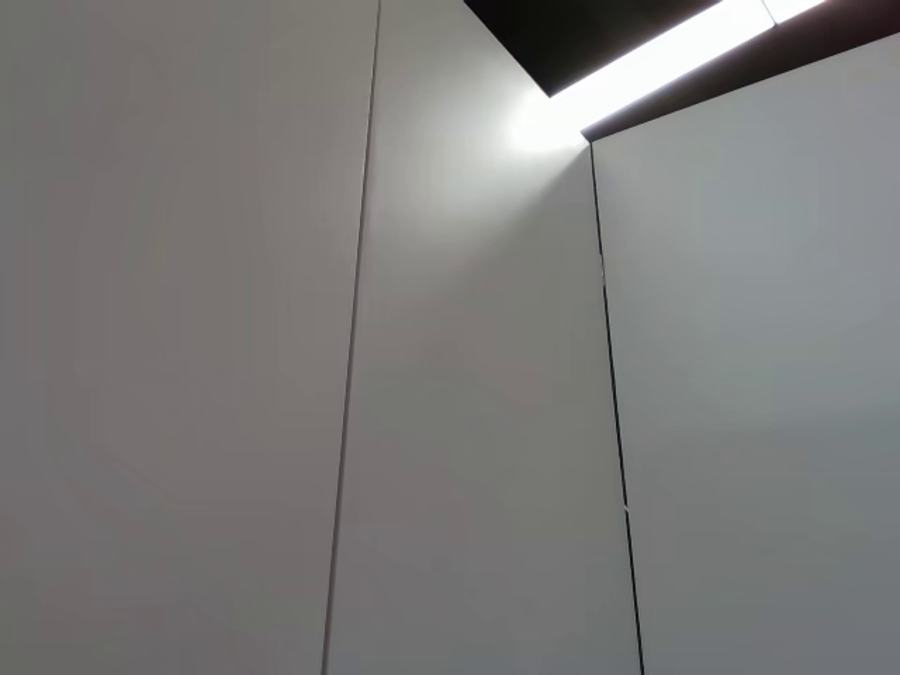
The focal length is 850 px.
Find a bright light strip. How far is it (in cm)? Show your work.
Position in the image: (636, 76)
Endpoints: (652, 40), (672, 79)
Apparent size = sqrt((672 - 652)^2 + (79 - 40)^2) = 44 px
Real size: about 14.6 cm
Distance = focal length * real size / apparent size = 850 * 14.6 / 44 = 282.0 cm
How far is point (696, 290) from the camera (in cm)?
98.4
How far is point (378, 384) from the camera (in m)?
0.618
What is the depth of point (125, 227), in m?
0.466
